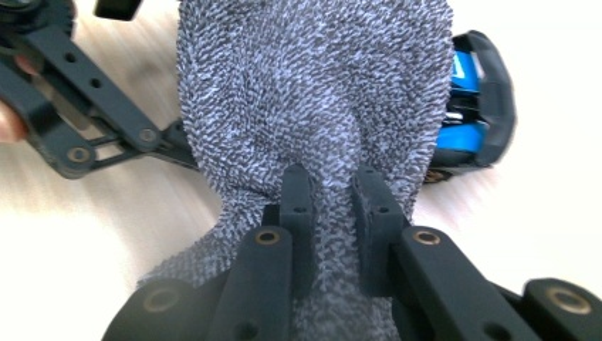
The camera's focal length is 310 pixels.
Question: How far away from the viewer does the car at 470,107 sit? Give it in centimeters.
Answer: 13.6 centimeters from the camera.

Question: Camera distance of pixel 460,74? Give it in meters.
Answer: Approximately 0.140 meters.

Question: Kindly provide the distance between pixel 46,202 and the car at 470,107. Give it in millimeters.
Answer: My estimate is 206 millimeters.

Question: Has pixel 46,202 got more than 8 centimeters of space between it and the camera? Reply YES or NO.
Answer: YES

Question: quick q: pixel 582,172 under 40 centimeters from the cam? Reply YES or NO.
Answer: YES

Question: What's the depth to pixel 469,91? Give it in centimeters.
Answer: 13.7 centimeters from the camera.

